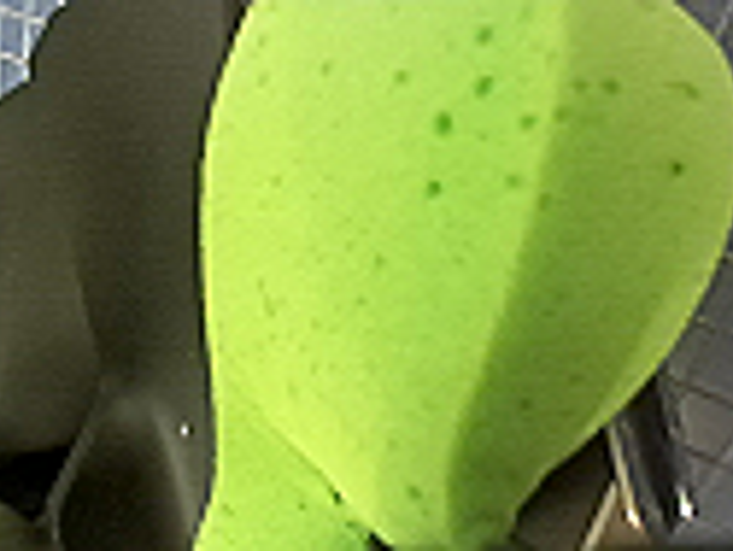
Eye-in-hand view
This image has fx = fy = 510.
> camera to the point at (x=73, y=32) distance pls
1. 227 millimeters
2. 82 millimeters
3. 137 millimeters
1
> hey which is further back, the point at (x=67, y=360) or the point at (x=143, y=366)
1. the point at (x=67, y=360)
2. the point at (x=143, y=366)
1
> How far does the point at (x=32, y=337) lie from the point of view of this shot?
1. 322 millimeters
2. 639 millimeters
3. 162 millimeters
1
